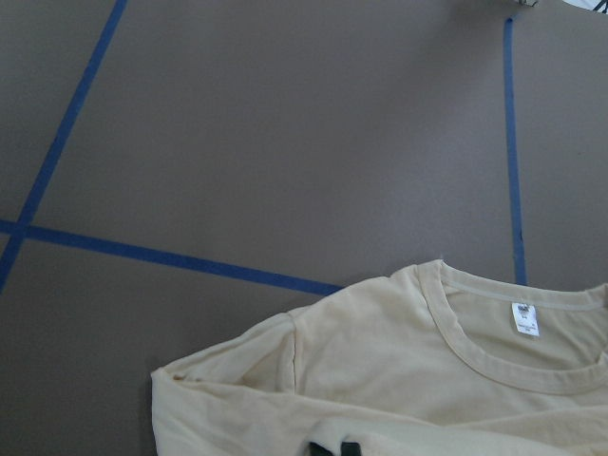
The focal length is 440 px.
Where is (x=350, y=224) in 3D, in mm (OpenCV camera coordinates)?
(33, -4, 323)

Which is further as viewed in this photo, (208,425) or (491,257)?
(491,257)

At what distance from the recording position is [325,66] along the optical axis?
1.241 ft

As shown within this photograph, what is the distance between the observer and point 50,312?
273mm

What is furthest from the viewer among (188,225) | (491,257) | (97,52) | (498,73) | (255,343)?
(498,73)

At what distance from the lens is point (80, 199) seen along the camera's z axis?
304mm

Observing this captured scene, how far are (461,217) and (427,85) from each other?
125 millimetres

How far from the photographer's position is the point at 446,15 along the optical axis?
42.0cm

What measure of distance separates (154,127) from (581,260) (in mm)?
340

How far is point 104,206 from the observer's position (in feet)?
0.998

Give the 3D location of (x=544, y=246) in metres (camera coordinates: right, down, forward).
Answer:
(0.183, 0.012, 0.337)

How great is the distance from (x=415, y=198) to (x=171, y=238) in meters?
0.182

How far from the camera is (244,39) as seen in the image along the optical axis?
0.379 metres

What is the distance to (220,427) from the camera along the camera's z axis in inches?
10.04

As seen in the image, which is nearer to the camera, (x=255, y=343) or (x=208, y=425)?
(x=208, y=425)

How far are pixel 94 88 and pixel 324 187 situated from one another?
7.60 inches

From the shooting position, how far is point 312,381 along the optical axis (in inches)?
10.78

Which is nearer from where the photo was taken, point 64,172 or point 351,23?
point 64,172

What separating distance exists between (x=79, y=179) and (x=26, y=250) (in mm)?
59

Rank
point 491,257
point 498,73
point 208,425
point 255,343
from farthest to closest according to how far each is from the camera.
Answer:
point 498,73 → point 491,257 → point 255,343 → point 208,425

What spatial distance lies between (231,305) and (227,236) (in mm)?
49

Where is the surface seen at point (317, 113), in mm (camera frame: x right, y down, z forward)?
(11, -95, 358)

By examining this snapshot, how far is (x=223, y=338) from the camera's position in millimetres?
278
